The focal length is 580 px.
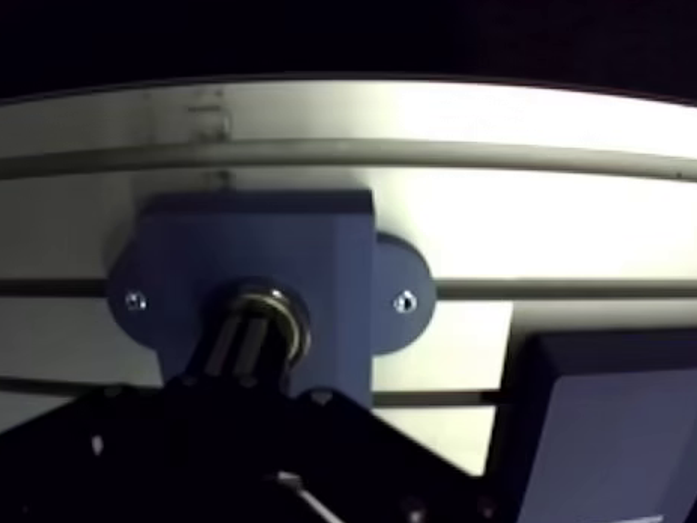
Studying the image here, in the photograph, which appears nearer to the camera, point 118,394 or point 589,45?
point 118,394

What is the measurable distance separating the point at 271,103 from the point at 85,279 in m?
0.10

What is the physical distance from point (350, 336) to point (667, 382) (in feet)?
0.47

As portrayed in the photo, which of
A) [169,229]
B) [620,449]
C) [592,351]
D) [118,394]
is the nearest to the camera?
[118,394]

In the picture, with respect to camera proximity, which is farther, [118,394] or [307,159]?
[307,159]

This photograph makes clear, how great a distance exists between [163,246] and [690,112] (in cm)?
18.9

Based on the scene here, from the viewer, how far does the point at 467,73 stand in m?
0.18

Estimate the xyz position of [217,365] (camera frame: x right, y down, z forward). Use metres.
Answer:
(-0.034, 0.027, 0.146)

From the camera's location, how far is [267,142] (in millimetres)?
189

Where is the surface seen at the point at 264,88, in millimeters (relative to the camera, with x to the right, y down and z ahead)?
(-27, -55, 178)

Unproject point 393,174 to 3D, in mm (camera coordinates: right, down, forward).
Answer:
(15, -29, 189)

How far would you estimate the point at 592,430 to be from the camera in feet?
0.75

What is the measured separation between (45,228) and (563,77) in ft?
0.64

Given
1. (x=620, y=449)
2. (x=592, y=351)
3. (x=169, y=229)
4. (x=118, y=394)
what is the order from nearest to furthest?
1. (x=118, y=394)
2. (x=169, y=229)
3. (x=592, y=351)
4. (x=620, y=449)

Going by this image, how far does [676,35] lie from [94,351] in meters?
0.26

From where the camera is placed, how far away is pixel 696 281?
0.693ft

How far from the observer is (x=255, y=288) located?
0.18 meters

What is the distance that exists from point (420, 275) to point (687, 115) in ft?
0.38

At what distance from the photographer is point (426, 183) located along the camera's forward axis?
19.1 centimetres

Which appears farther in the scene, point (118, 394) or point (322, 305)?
point (322, 305)

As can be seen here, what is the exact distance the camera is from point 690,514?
0.26 m

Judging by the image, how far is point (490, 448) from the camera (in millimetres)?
240

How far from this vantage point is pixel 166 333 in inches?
7.38
